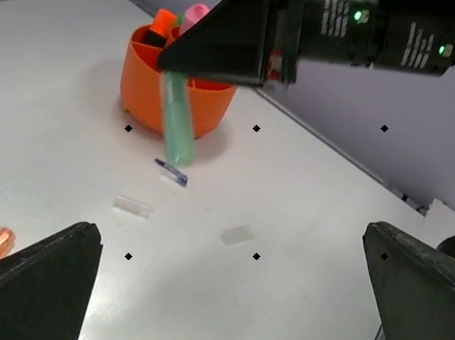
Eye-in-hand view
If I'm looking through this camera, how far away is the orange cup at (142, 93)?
21.6 inches
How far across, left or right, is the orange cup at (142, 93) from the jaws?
Left: 4.8 inches
